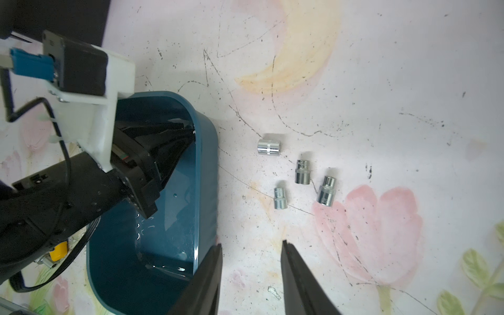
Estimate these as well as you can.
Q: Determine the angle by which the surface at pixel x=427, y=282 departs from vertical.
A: 90°.
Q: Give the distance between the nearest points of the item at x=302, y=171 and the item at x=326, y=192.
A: 0.013 m.
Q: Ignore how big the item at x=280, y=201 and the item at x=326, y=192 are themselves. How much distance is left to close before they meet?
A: 0.034 m.
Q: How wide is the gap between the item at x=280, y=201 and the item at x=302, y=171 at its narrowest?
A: 0.018 m.
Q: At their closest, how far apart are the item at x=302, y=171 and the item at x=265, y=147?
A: 0.023 m.
